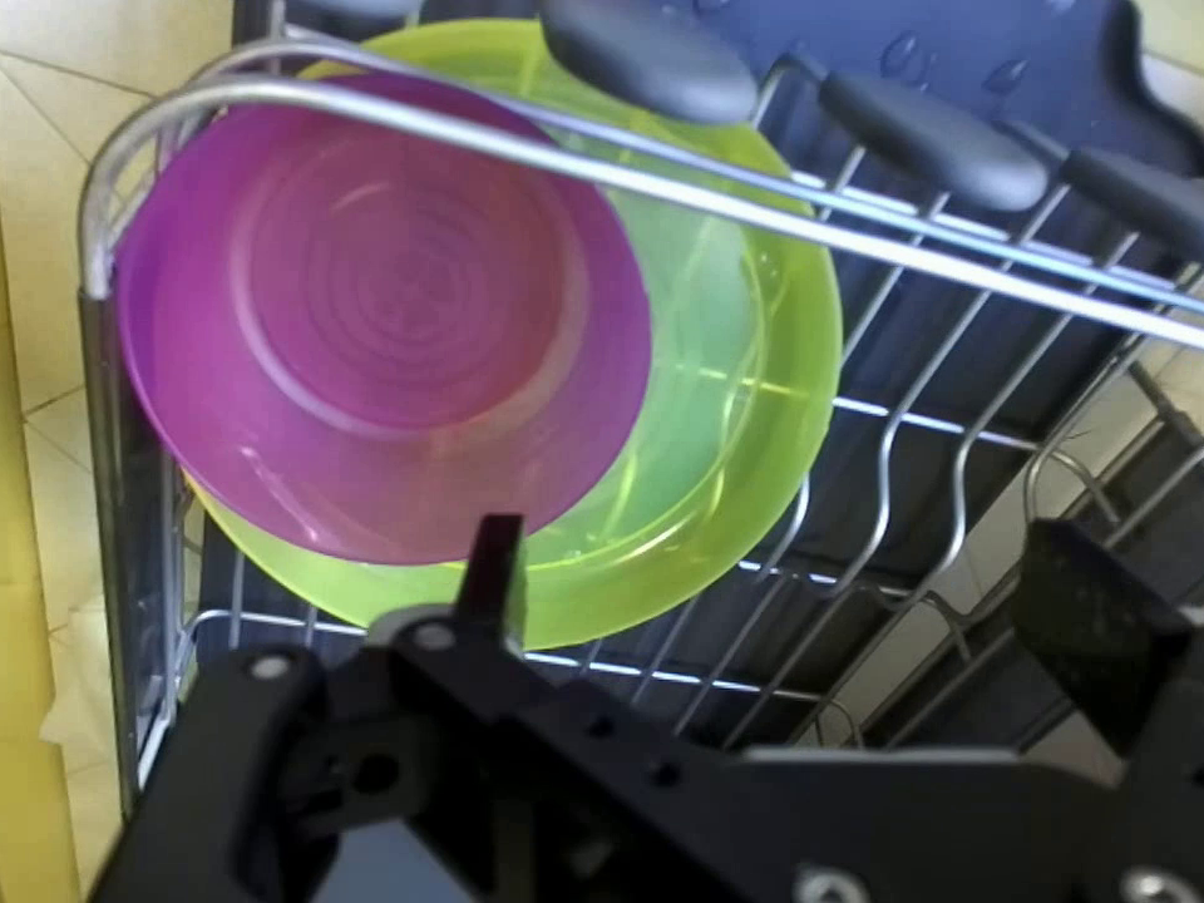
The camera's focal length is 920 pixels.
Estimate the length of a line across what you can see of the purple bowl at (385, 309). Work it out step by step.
Actual span ≈ 12.6 cm
Edges: (119, 276), (635, 417)
Span in the image = √((635 − 119)² + (417 − 276)²) = 535 px
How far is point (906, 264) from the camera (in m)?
0.19
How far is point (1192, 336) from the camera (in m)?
0.21
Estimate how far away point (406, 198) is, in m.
0.24
